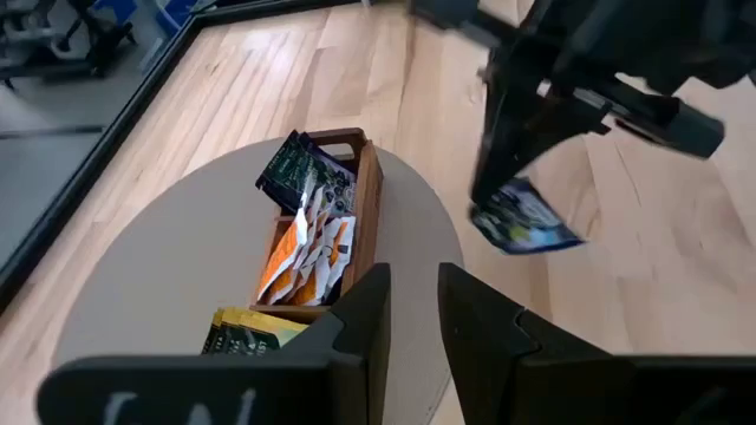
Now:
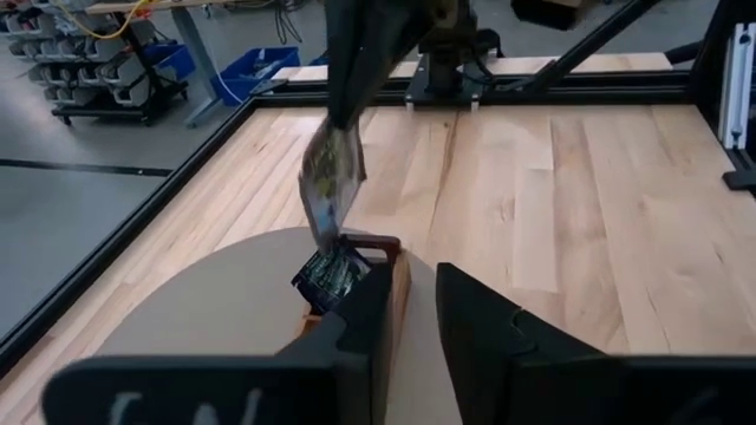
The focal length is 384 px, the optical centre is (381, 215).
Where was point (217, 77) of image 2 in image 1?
[162, 12]
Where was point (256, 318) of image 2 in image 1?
[234, 232]
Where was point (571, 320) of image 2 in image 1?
[543, 187]
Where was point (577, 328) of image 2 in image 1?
[549, 194]
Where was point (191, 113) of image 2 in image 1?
[144, 58]
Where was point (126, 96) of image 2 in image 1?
[67, 46]
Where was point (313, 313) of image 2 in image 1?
[284, 214]
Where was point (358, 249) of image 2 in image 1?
[322, 147]
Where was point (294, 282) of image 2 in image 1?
[259, 185]
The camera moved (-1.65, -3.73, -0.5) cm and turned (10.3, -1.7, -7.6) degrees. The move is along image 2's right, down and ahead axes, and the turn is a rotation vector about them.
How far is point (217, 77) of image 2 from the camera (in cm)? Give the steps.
In image 1: (162, 12)
Lens distortion: small
Without the rotation = (162, 12) rotated by (-10.3, 1.7, 7.6) degrees = (215, 72)
Disparity in y = 72 - 77 = -5 px, too small to triangulate
Estimated depth: about 268.4 cm
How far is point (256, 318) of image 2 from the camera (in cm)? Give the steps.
In image 1: (234, 232)
Lens distortion: small
Without the rotation = (234, 232) rotated by (-10.3, 1.7, 7.6) degrees = (239, 282)
Disparity in y = 282 - 318 = -36 px
Pixels from centre = 282 - 215 = 67 px
Depth = (focal length * move down - pixels from centre * move ahead) / disparity = (384 * (-3.73) - 67 * (-0.5)) / (-36) = (-1432.32 - (-33.5)) / (-36) = -1398.82 / (-36) = 38.9 cm
